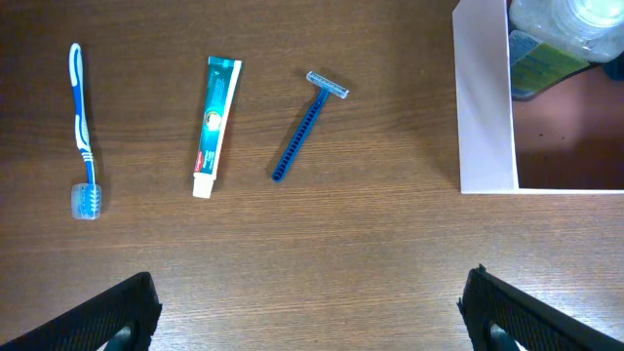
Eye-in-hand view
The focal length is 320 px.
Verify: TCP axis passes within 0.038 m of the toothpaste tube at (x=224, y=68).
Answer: no
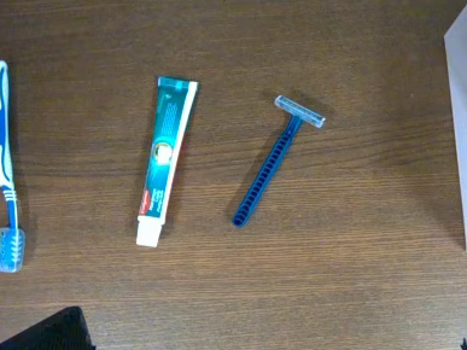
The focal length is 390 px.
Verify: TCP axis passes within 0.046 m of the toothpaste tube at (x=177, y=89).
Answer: no
